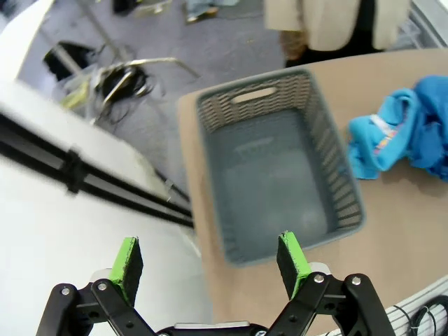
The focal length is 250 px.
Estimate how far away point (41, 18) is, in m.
1.04
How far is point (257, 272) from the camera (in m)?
0.46
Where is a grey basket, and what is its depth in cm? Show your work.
Pixel: (281, 176)
Edges: (250, 77), (294, 233)
Size in the image = sqrt((294 - 250)**2 + (233 - 77)**2) = 162 px
Actual size ~ 30.5 cm
Distance from the camera = focal length * actual size / size in the image = 250 * 30.5 / 162 = 47.1 cm
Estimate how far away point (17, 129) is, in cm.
21.5
